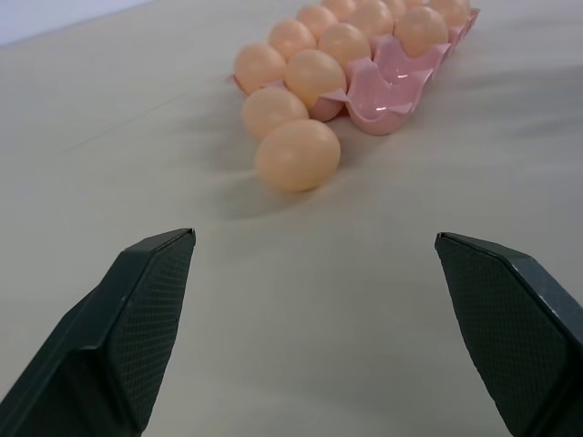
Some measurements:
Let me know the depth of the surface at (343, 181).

about 8.5in

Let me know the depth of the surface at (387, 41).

about 10.6in

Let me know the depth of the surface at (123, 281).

about 2.6in

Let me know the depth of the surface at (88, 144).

about 11.3in

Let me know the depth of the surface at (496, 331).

about 2.9in

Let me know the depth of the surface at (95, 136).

about 11.7in

